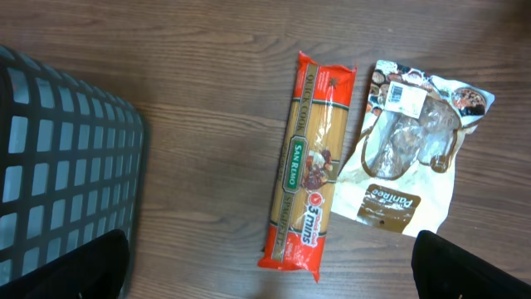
To center on the red-and-orange spaghetti pack, the arm must translate right.
To center on the grey basket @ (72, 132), the arm must translate left.
The fingertips would draw level with the red-and-orange spaghetti pack after a forward move of 252 millimetres.
